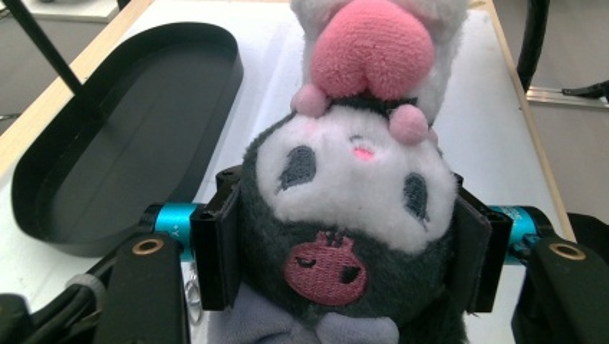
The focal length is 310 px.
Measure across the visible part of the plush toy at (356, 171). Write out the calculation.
Actual span ≈ 4.7 cm
Edges: (244, 171), (450, 172)
Apparent span = √((450 − 244)² + (172 − 171)²) = 206 px
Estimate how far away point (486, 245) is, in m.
0.065
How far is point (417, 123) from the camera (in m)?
0.064
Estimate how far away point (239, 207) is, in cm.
7.3
